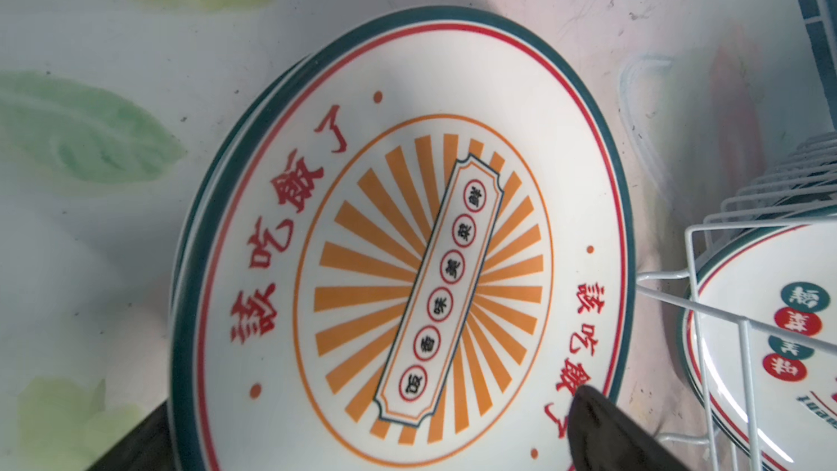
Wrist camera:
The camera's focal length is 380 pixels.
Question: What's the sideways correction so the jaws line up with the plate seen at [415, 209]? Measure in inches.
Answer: 0.5 in to the right

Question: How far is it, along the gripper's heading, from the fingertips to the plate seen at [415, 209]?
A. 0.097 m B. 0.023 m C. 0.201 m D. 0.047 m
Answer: D

